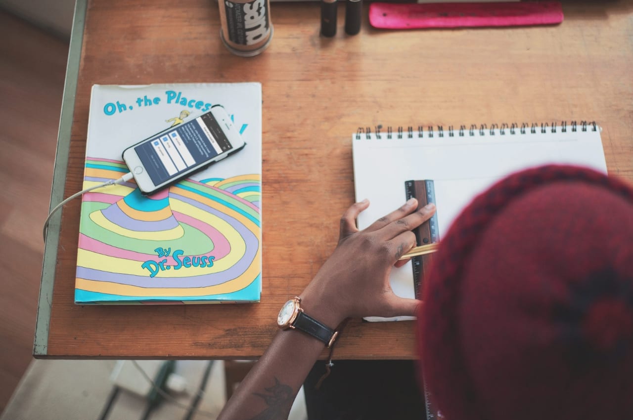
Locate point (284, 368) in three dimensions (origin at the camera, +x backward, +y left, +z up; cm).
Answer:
(-60, 4, -21)

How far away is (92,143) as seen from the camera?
2.33 feet

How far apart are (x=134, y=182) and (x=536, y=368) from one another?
596 millimetres

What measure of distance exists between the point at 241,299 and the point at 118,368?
786mm

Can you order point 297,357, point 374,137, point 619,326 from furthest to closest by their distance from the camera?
1. point 374,137
2. point 297,357
3. point 619,326

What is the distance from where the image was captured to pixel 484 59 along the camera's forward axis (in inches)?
30.6

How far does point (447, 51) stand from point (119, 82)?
550 mm

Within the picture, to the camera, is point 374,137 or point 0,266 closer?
point 374,137

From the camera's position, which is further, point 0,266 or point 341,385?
point 0,266

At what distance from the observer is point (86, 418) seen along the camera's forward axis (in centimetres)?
120

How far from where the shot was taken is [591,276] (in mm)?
288

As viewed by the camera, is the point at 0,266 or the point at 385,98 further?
the point at 0,266

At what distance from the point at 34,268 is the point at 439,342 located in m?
1.32

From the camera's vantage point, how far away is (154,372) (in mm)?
1246

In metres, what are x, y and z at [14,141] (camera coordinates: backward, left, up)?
(-1.38, 0.90, 0.21)

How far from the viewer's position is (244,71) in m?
0.77

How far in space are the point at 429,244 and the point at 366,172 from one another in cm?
15

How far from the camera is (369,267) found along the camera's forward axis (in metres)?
0.63

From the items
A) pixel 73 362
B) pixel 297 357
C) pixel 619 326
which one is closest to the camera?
pixel 619 326

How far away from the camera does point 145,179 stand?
2.26 ft

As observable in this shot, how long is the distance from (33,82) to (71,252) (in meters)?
1.01

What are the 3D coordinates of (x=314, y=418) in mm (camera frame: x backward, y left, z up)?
(-825, 3, -374)

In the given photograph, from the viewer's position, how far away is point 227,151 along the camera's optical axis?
0.71 metres
